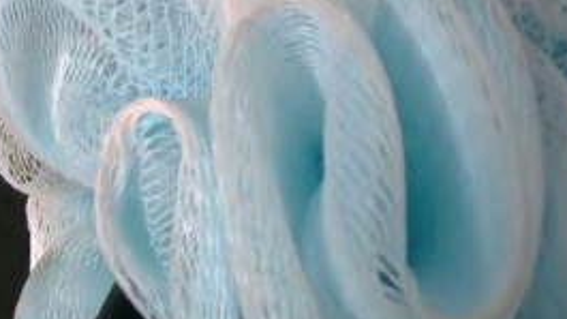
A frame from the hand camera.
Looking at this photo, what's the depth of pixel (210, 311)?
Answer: 74 mm
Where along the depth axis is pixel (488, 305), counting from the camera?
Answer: 70 mm
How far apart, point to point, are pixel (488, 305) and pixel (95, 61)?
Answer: 56 mm
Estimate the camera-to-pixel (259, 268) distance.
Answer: 71 mm
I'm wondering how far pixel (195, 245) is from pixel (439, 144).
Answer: 28 mm
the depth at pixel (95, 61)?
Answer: 89 mm
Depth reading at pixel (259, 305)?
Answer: 71 mm
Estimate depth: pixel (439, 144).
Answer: 72 mm
